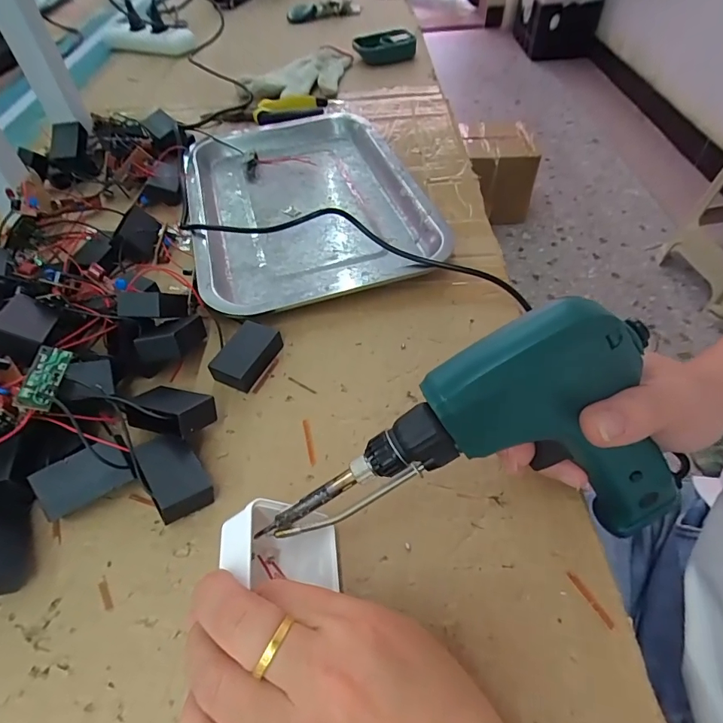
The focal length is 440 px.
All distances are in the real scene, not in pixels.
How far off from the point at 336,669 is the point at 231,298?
0.279 m

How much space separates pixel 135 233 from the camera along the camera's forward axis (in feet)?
1.255

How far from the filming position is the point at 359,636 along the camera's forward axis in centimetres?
15.1

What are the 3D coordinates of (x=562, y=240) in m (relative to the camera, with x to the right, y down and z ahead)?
(0.800, -0.482, 1.770)

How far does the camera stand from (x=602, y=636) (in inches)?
8.15

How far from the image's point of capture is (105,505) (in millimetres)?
261

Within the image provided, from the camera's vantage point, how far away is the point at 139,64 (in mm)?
705

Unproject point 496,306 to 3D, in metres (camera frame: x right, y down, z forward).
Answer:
(0.105, -0.042, 0.345)

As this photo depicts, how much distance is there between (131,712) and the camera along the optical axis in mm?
200

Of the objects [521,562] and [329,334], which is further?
[329,334]

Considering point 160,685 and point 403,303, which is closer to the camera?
point 160,685

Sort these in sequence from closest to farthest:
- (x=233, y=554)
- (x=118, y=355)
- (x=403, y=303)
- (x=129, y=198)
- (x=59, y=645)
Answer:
(x=233, y=554)
(x=59, y=645)
(x=118, y=355)
(x=403, y=303)
(x=129, y=198)

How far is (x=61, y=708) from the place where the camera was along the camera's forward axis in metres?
0.202

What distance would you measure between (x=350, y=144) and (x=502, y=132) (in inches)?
57.87

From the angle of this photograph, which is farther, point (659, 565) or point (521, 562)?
point (659, 565)

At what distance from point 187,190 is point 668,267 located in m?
1.738

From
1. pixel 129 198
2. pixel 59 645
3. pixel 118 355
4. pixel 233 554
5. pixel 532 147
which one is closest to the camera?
pixel 233 554

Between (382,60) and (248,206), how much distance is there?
43.1cm

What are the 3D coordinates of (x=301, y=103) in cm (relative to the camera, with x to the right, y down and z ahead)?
(-7.8, -33.8, 58.2)

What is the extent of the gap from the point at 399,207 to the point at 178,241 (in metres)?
0.209

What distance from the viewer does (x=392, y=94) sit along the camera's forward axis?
1.993ft

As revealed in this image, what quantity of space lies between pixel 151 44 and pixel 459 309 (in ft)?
2.719

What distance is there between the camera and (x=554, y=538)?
0.236 metres
